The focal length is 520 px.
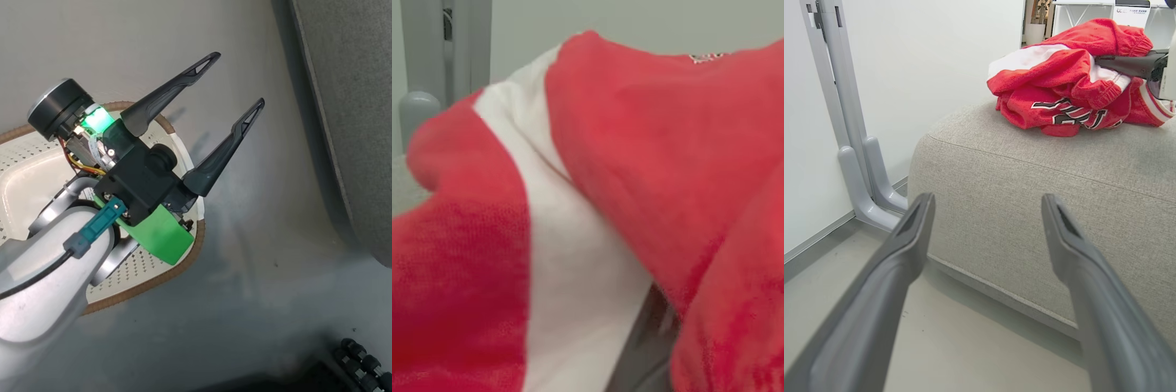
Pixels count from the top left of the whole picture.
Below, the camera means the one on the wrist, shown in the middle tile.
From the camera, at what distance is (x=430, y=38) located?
51.1 cm

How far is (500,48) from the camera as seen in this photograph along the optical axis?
526 mm

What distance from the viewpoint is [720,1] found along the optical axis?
0.535m

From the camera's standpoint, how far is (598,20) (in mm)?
525

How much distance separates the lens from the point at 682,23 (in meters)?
0.543
